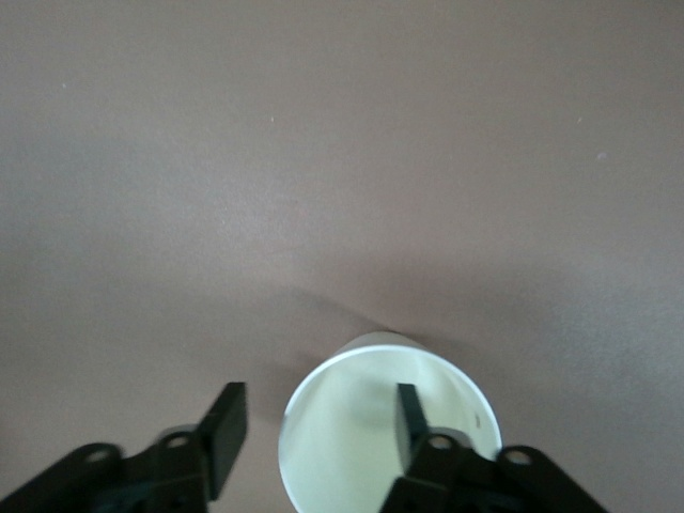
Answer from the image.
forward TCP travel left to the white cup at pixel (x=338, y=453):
2 centimeters
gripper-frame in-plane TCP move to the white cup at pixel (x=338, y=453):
right: 1 centimeter and down: 3 centimeters
